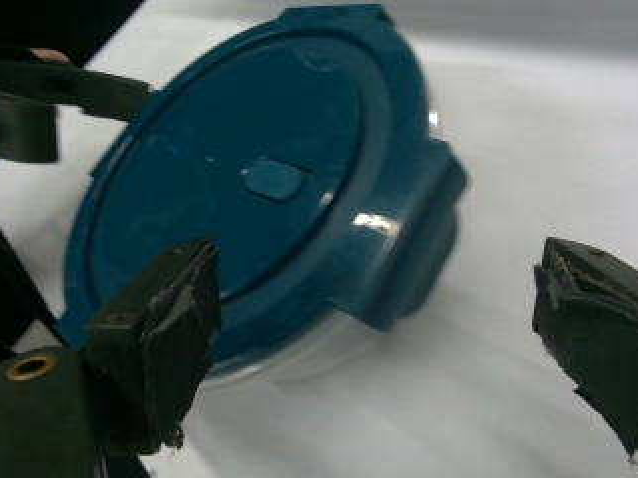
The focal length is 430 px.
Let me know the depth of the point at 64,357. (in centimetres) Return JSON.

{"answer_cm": 6.4}

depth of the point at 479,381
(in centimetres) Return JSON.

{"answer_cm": 14.5}

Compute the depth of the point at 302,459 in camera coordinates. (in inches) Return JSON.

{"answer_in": 6.4}

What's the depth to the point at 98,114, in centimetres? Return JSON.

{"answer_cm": 23.9}

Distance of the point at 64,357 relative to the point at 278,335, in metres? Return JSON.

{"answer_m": 0.052}

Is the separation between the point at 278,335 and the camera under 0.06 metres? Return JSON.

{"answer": false}

